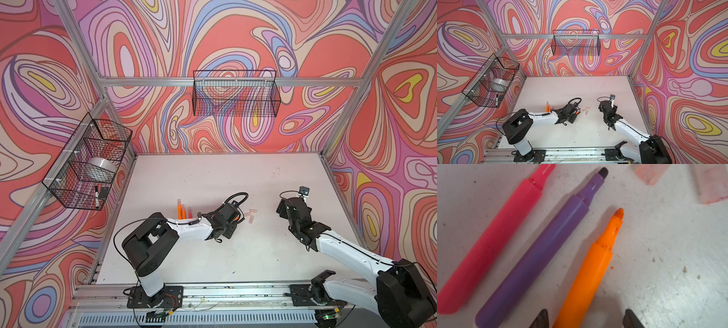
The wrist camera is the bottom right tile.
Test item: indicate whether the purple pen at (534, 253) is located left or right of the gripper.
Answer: Left.
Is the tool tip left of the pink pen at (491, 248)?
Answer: No.
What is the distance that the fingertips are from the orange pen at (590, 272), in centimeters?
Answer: 2.8 cm.
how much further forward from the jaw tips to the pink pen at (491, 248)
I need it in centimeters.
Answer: 2.4 cm.
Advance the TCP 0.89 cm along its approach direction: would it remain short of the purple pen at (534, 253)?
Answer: Yes.
